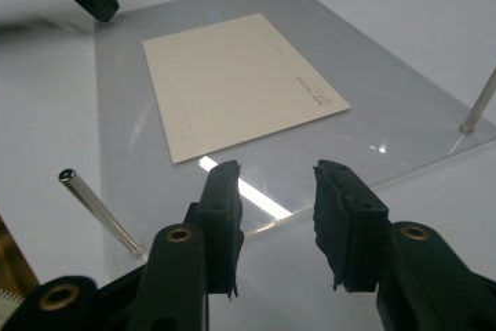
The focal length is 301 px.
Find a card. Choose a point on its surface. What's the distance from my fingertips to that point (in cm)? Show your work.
Where the fingertips would meet: pixel (275, 182), depth: about 11.2 cm
Card: pixel (236, 83), depth: about 24.9 cm
Forward = object depth - fingertip depth = 24.9 - 11.2 = 13.7 cm
Right of the fingertips: about -2.2 cm
Down from the fingertips: about -7.4 cm
Distance = sqrt(forward^2 + right^2 + down^2) = sqrt(13.7^2 + (-2.2)^2 + (-7.4)^2) = 15.7 cm
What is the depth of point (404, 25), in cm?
29.7
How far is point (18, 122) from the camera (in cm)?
23.9
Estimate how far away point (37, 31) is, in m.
0.347
